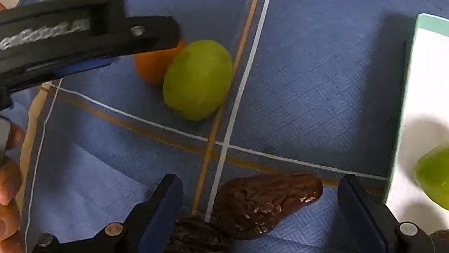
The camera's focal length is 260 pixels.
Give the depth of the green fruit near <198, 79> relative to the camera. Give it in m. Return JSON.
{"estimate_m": 0.136}

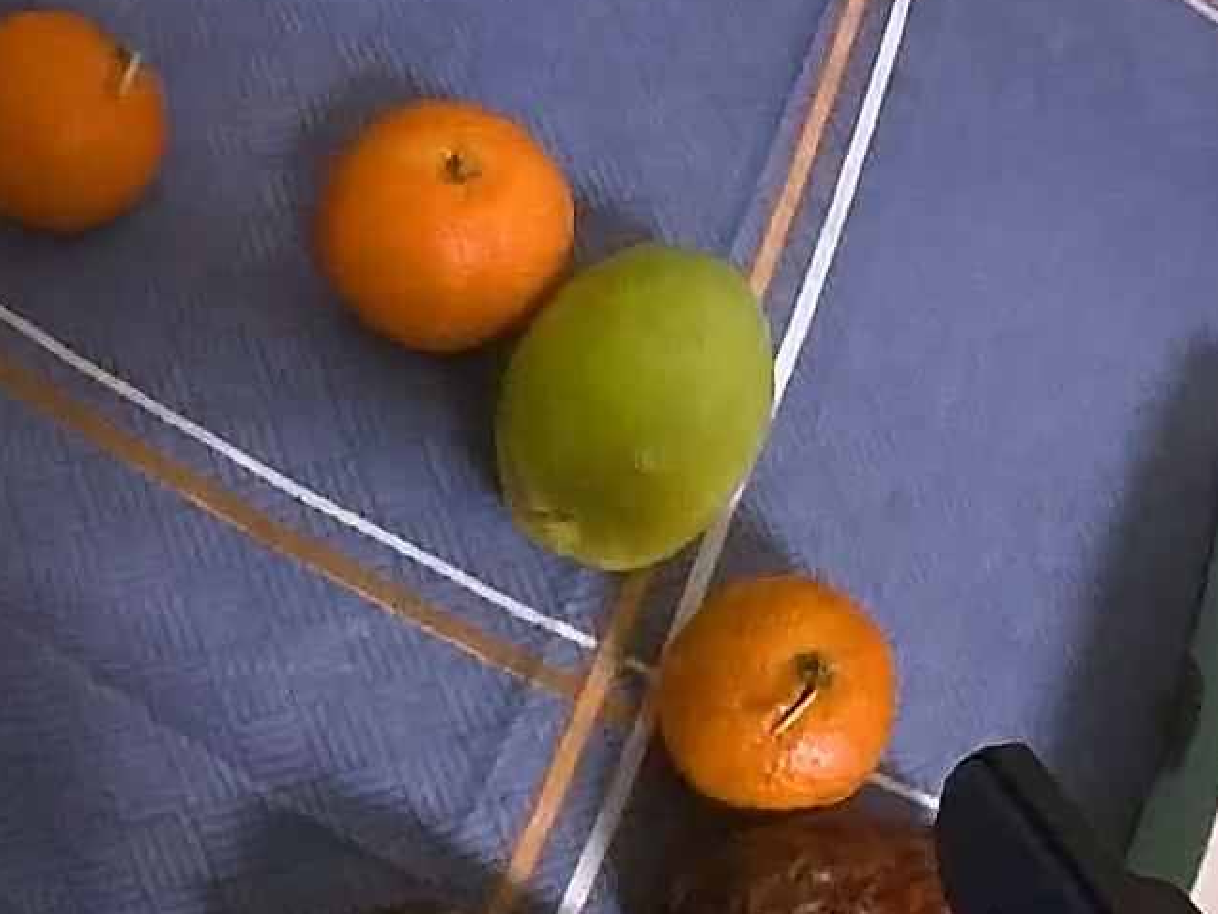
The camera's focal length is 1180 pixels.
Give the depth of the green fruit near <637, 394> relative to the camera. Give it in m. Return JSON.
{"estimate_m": 0.156}

